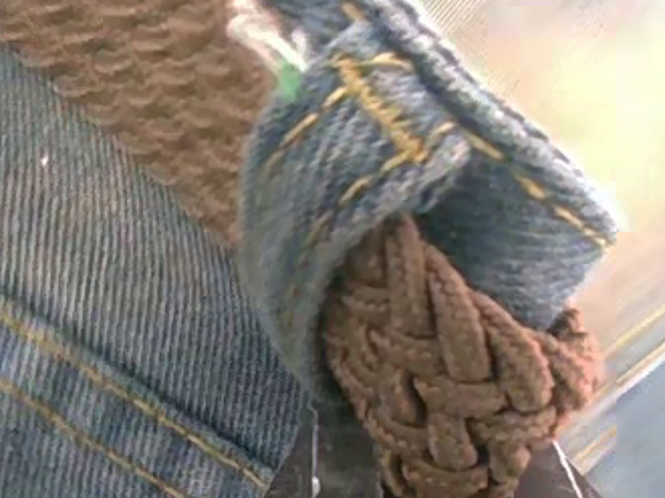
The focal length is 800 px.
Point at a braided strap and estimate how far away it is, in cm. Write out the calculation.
Position in the image: (454, 388)
Opposite edges: (325, 348), (520, 473)
Size in pixels = sqrt((520 - 325)^2 + (473 - 348)^2) = 232 px
Real size ≈ 2.2 cm
Depth = focal length * real size / size in pixels = 800 * 2.2 / 232 = 7.6 cm
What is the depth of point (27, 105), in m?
0.100
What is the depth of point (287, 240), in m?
0.079
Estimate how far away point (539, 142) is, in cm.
6.9
